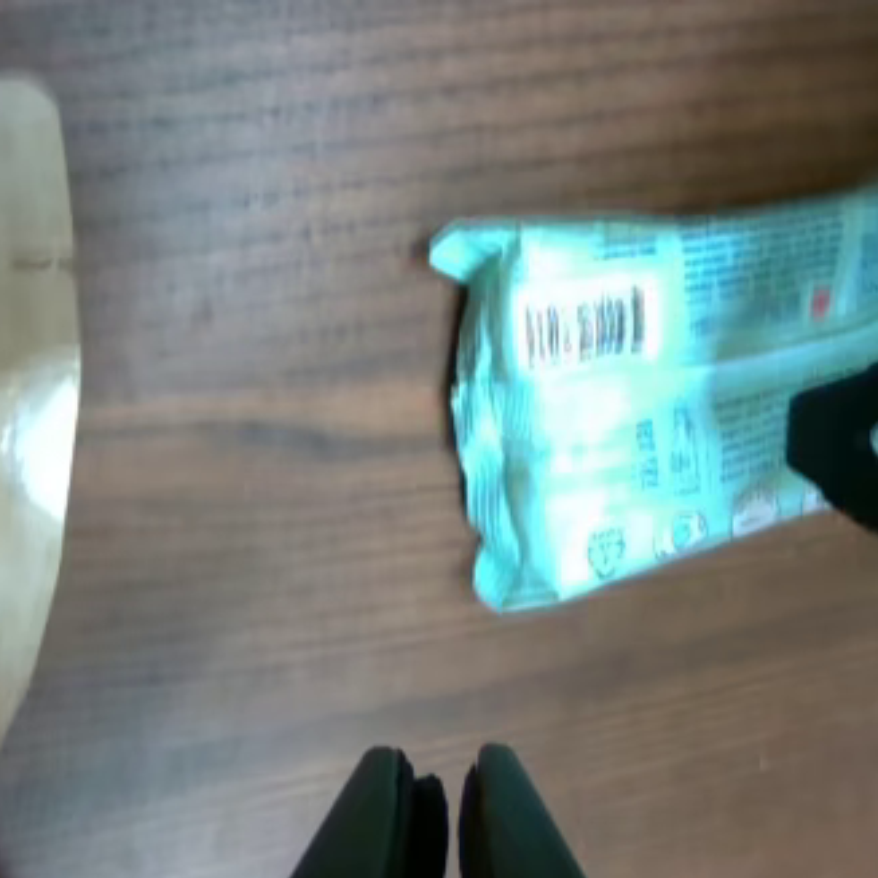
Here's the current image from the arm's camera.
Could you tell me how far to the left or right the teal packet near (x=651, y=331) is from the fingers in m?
0.046 meters right
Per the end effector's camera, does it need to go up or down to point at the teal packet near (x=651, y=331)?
Up
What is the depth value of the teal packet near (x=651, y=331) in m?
0.171 meters
